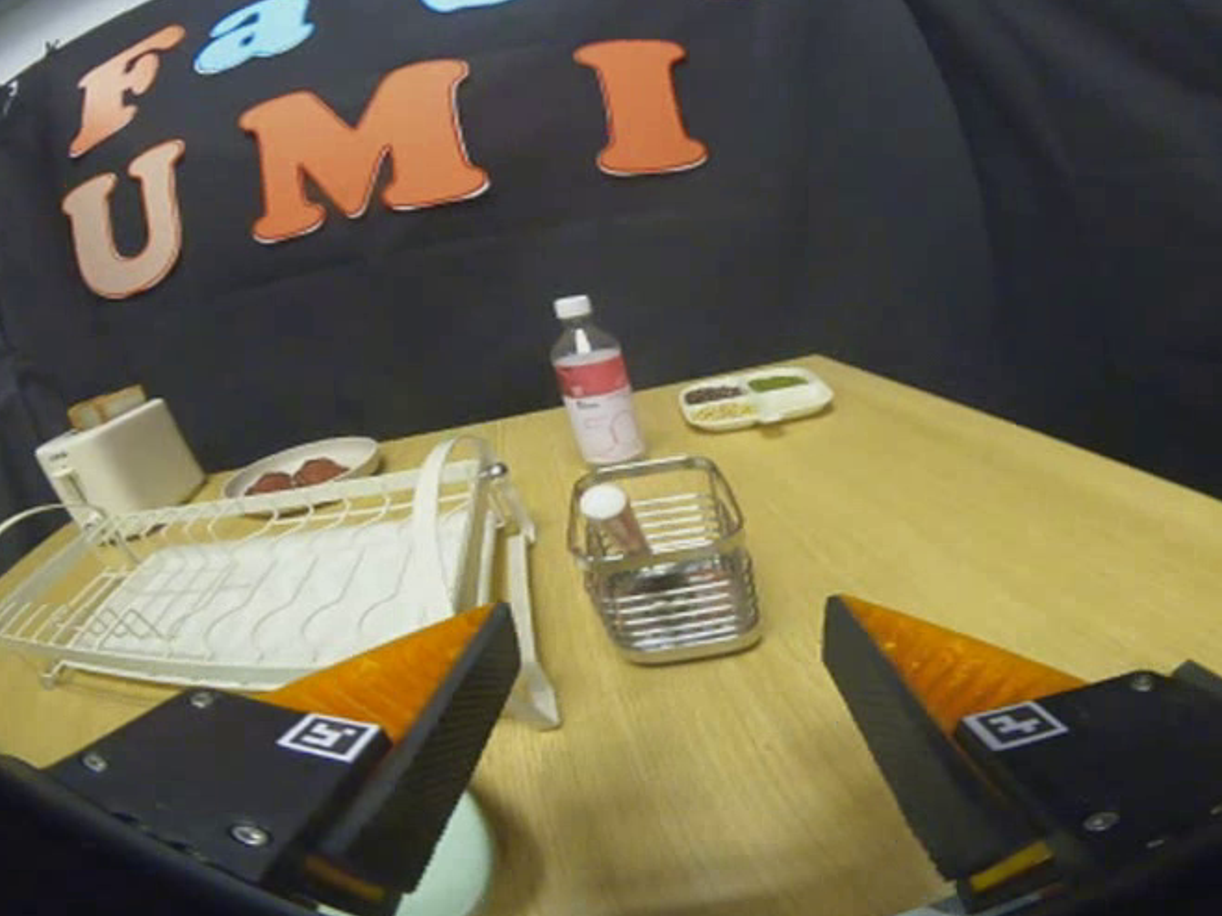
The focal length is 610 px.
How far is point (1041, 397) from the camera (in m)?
0.840
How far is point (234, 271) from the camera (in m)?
0.713
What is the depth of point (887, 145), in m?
0.787
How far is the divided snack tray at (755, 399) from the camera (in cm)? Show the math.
True size: about 15.7 cm
Opposite edges: (682, 413), (828, 384)
Size in pixels = sqrt((828 - 682)^2 + (413 - 384)^2) = 149 px
Depth = focal length * true size / size in pixels = 610 * 15.7 / 149 = 64.3 cm
